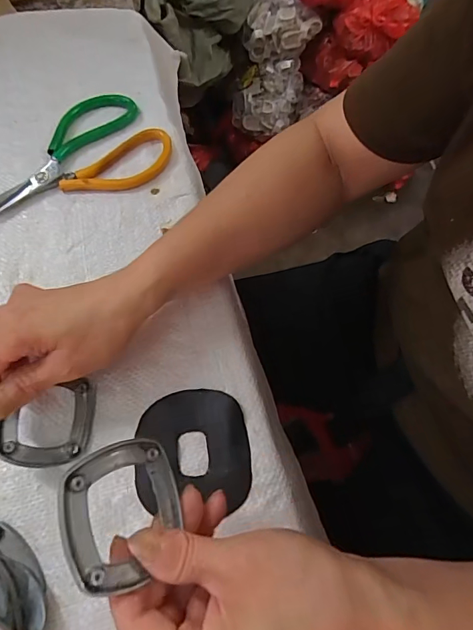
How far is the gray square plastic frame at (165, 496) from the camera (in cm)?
20.6
